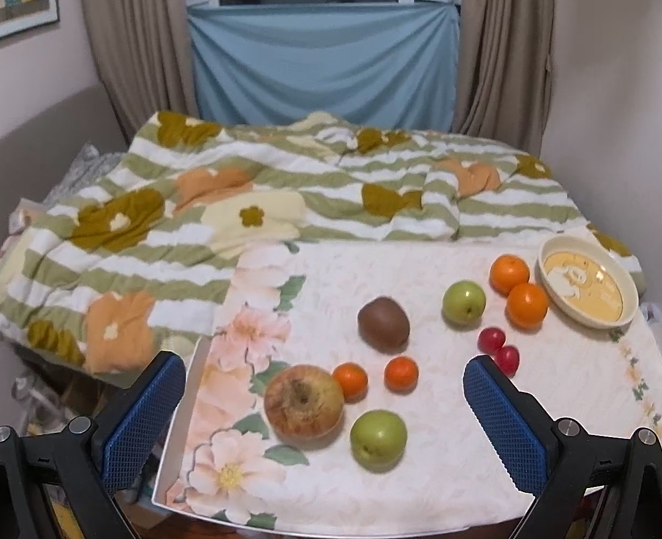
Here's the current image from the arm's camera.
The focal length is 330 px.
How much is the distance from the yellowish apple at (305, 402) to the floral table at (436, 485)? In the real scene, the yellowish apple at (305, 402) and the floral table at (436, 485) are separated by 151 mm, point to point.
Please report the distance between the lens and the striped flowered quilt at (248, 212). The range from the camera to the striped flowered quilt at (248, 212) is 836 mm.
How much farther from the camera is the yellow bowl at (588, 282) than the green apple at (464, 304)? Compared with the green apple at (464, 304), the yellow bowl at (588, 282) is farther from the lens by 55 mm.
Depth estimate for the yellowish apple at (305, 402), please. Looking through the camera, the yellowish apple at (305, 402) is about 267 mm away.
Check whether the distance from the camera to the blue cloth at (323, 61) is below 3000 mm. yes
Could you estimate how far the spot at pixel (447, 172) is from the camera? The spot at pixel (447, 172) is at a depth of 955 mm.
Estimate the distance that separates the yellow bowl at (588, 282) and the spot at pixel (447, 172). The distance separating the yellow bowl at (588, 282) and the spot at pixel (447, 172) is roughly 631 mm.
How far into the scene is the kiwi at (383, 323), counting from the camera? From where the picture was taken, the kiwi at (383, 323) is about 354 mm away.
